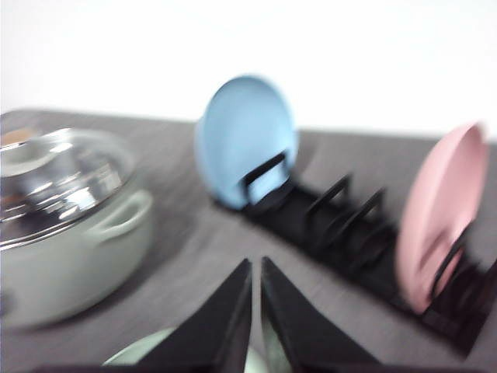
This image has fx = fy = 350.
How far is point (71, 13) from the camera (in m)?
0.80
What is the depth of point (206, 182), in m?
0.65
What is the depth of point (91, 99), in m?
0.92
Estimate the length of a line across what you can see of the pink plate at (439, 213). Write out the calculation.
Physical span ~ 18.5 cm
Opposite edges: (401, 291), (478, 127)
Span in the image = sqrt((478 - 401)**2 + (291 - 127)**2) = 181 px
